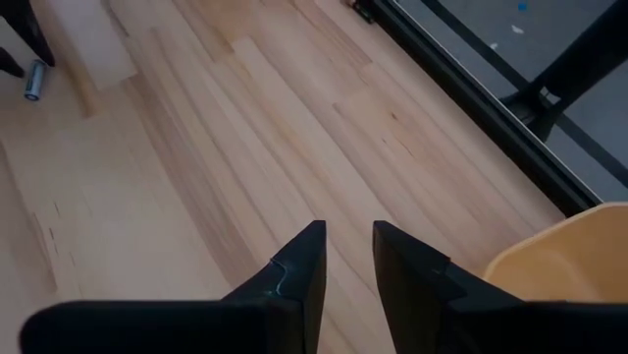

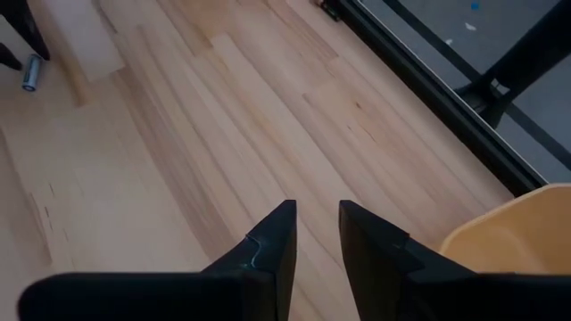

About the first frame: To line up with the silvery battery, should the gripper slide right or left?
Left.
